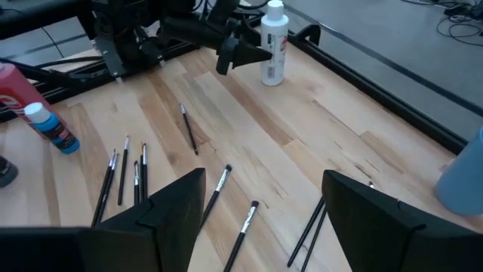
<question>Reading the image from right to left, which do you come to first, the paint bottle at <46, 122> or the white-capped bottle at <275, 19>?</question>
<answer>The white-capped bottle</answer>
<question>Which way could the paint bottle at <46, 122> slide in the image and risk hitting the white-capped bottle at <275, 19>, left or right?</question>
<answer>Right</answer>
